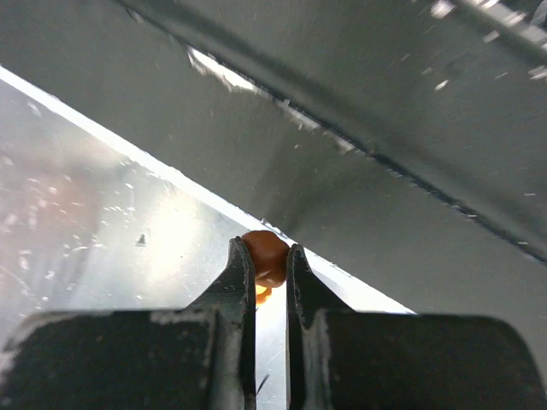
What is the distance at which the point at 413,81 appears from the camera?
0.132 meters

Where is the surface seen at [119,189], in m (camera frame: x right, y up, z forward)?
(-0.090, 0.011, 0.191)

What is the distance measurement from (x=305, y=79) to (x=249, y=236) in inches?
2.78

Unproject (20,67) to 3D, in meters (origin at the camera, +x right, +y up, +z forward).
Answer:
(-0.132, 0.073, 0.171)

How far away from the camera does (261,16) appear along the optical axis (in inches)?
5.30

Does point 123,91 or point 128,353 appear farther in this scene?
point 123,91

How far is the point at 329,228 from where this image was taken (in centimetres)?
16.7

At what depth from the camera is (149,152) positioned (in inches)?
6.86

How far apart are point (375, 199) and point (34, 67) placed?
18.3 cm

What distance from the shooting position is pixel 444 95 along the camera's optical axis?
0.131 meters

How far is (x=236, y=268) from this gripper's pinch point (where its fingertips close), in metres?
0.038

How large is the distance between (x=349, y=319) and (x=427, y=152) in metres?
0.127

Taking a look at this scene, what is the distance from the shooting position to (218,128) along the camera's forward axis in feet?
0.521

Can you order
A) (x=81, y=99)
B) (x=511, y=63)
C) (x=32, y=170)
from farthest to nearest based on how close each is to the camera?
(x=32, y=170) > (x=81, y=99) > (x=511, y=63)

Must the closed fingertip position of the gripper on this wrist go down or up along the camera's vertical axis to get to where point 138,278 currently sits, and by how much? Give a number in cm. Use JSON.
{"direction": "down", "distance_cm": 2.7}

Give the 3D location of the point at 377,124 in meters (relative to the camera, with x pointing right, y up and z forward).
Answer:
(0.043, 0.036, 0.142)

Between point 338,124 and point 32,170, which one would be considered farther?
point 32,170

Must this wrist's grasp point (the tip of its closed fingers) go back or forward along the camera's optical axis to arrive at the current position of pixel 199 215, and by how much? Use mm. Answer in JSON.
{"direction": "forward", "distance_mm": 36}

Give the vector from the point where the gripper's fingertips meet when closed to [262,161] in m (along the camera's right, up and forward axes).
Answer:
(-0.005, 0.042, 0.011)

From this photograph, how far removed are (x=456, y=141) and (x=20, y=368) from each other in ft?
0.495

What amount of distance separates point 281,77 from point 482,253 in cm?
12.1

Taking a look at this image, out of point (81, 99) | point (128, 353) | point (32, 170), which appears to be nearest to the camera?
point (128, 353)

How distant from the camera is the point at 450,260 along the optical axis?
0.519 feet

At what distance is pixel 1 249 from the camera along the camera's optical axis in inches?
9.59

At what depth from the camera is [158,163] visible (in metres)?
0.176

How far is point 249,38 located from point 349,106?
0.051 m

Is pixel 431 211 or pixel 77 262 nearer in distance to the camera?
pixel 431 211
